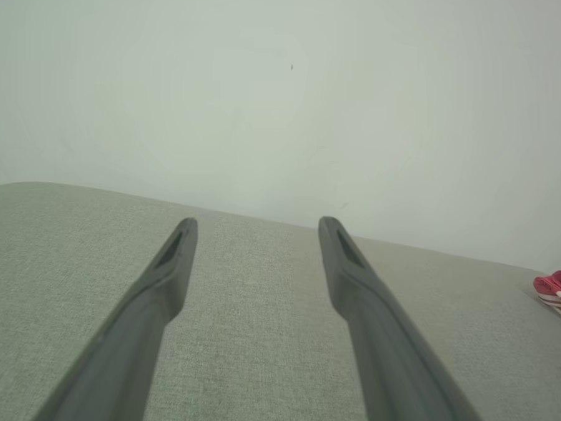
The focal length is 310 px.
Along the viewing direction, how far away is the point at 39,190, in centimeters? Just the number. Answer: 40
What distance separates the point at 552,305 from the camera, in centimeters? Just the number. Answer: 45
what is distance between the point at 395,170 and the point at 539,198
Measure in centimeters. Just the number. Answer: 37
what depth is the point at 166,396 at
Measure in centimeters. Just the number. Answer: 19
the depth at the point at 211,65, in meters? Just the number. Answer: 0.53
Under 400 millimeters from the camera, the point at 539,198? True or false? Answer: False.
